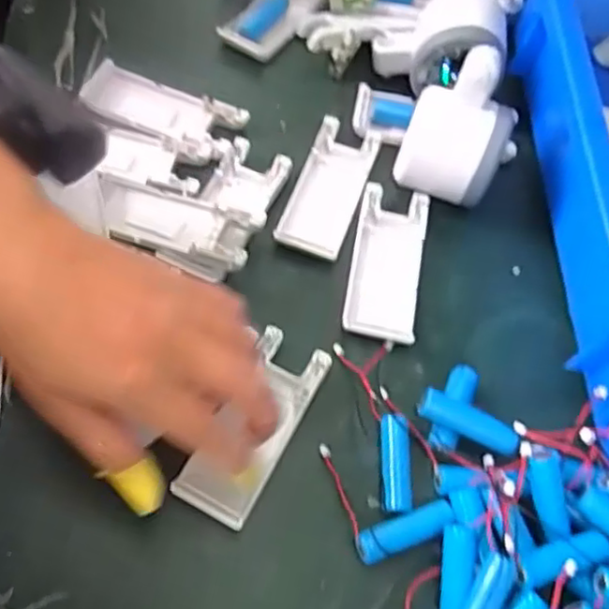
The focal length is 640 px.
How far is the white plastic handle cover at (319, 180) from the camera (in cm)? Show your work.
Edges: (337, 118), (281, 245)
Physical size ≈ 8.8 cm
Size in pixels = √((337 - 281)² + (245 - 118)²) = 139 px
Depth = focal length · physical size / size in pixels = 640 · 8.8 / 139 = 40.5 cm
